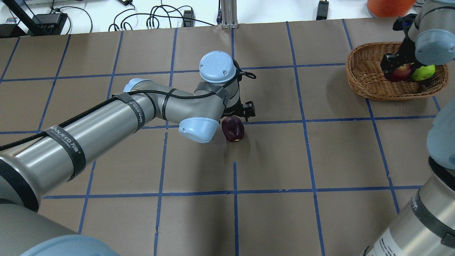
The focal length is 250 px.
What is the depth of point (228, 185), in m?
0.796
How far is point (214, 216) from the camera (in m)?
0.760
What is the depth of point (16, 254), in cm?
18.9
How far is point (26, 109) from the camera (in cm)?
95.7
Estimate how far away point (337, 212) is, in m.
0.745
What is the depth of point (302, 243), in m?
0.715
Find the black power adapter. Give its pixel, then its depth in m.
(322, 13), 1.151 m
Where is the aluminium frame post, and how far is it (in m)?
(229, 21), 1.030 m
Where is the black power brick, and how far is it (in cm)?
(51, 24), 122.7 cm
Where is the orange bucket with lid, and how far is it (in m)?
(379, 8), 1.106 m
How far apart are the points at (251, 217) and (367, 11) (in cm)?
108.6
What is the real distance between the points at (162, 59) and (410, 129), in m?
0.949
